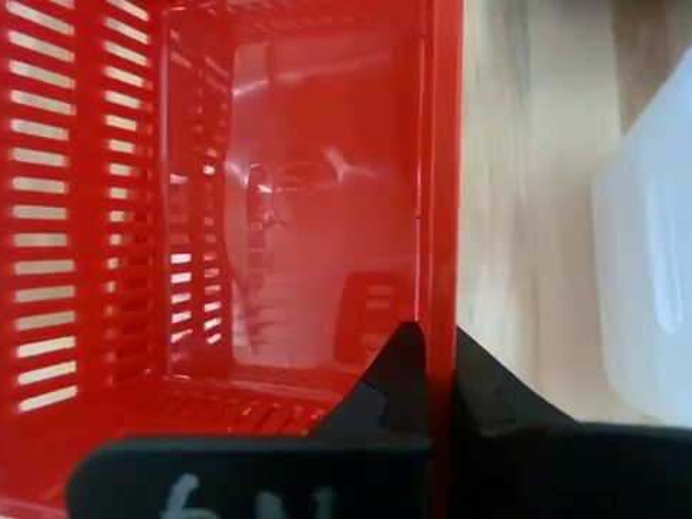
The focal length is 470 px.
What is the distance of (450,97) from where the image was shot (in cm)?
8.2

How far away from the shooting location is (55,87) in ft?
0.500

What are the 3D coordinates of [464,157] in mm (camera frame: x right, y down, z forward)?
(59, -50, 230)

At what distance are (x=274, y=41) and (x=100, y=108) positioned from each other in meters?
0.070

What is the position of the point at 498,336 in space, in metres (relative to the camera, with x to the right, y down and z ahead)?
(0.070, 0.035, 0.211)

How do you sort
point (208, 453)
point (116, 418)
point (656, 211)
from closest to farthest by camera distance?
point (208, 453) < point (116, 418) < point (656, 211)

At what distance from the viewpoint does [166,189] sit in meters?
0.193

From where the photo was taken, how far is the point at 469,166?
0.229m

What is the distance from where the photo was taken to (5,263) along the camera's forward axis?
0.137 metres

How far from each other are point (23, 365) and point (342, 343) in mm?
101

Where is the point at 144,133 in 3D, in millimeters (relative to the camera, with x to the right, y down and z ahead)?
(-77, -49, 185)

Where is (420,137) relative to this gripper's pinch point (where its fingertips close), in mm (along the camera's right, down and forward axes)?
(11, -64, 63)

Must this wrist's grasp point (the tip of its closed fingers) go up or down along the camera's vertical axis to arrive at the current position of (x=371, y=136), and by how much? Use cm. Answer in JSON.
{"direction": "up", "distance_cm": 6.7}

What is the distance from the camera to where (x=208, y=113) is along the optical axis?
0.630ft

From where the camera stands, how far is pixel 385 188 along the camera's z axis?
0.179m

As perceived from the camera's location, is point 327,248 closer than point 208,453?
No

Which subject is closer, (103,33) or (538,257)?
(103,33)

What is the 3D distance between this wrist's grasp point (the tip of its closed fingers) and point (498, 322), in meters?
0.118

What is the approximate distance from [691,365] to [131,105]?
259 millimetres

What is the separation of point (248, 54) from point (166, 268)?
92mm

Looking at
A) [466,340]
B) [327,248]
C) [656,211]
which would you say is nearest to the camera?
[466,340]

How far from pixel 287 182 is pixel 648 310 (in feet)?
0.564

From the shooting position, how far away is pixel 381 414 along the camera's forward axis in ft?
0.211

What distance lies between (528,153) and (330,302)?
0.416 ft

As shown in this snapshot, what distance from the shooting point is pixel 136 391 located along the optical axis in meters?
0.172

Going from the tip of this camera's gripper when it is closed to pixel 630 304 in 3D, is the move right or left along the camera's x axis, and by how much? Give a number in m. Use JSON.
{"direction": "right", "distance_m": 0.115}

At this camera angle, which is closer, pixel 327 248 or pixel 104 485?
pixel 104 485
